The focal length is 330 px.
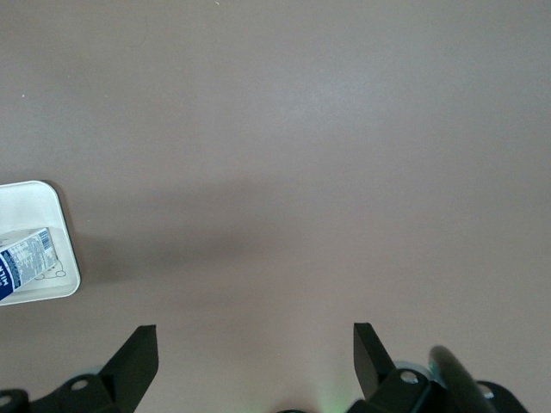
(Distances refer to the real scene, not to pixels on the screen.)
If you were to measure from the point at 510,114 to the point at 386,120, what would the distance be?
0.213 metres

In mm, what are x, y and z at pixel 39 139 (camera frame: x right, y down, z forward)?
(-412, -118, 569)

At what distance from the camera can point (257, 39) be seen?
0.540 meters

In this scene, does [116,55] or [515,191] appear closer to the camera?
[116,55]

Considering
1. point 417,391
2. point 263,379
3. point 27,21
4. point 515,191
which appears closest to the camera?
point 417,391

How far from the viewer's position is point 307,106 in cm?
56.2

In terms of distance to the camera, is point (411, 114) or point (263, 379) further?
point (263, 379)

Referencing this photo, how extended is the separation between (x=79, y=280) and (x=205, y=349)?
0.272 meters

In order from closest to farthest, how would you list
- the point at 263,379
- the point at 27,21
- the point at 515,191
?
the point at 27,21 → the point at 515,191 → the point at 263,379

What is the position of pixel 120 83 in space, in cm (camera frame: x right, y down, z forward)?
(-26.3, -20.9, 55.2)

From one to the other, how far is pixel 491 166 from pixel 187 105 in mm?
540

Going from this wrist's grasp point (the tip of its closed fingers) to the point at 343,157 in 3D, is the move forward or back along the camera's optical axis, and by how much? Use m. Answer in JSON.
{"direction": "forward", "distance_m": 0.416}

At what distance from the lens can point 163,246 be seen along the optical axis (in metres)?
0.610

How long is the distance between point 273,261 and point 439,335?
362 millimetres

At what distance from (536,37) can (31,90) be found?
2.758 ft

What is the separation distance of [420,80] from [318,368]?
57.1 centimetres

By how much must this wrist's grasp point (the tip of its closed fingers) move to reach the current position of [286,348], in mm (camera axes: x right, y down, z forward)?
(28, 219, 493)

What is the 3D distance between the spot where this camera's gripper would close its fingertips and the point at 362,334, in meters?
0.054

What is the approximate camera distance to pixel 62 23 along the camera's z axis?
533 mm

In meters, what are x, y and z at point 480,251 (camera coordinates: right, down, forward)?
(0.379, 0.082, 0.617)

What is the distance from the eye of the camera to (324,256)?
2.022 feet

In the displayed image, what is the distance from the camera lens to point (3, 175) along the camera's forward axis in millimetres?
581

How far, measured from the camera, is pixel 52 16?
1.742 ft

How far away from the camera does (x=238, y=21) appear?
0.534 metres

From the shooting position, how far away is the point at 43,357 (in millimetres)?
658

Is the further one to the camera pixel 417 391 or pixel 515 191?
pixel 515 191

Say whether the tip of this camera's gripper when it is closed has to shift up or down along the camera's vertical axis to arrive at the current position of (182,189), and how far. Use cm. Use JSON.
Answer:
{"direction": "up", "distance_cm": 9.2}
